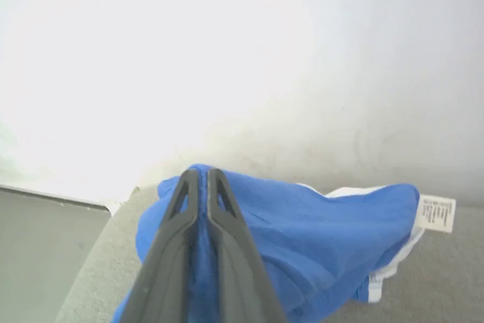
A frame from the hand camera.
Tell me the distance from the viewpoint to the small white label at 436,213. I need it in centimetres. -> Around 21.1cm
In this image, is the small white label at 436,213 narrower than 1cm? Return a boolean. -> False
